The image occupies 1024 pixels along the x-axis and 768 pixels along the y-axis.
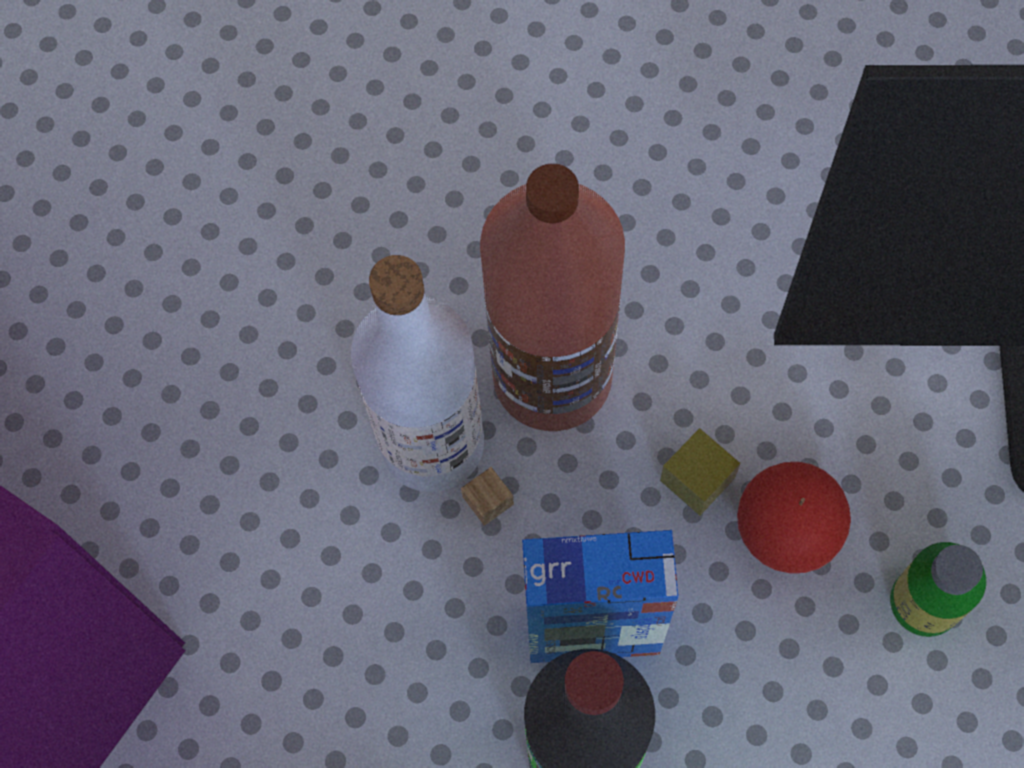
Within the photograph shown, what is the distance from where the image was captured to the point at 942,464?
121.4 cm

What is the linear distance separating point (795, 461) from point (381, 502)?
299mm

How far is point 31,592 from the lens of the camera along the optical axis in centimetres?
88.7

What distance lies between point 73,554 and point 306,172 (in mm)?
476

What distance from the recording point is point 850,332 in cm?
111.4

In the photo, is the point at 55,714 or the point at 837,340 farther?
the point at 837,340

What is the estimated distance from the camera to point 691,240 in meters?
1.277

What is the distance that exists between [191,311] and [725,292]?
0.399 meters

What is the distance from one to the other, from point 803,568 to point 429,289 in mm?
347

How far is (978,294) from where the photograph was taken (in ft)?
3.446

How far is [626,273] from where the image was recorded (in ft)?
4.164

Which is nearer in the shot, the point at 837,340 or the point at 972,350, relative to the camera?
the point at 837,340

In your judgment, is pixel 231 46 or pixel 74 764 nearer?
pixel 74 764

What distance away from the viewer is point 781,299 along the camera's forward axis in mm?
1259

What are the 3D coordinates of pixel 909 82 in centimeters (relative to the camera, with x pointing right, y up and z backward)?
(18.9, 14.3, -80.5)

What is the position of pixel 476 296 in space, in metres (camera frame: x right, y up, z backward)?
(-0.027, 0.065, -1.266)

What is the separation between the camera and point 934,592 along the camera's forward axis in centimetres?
109.8
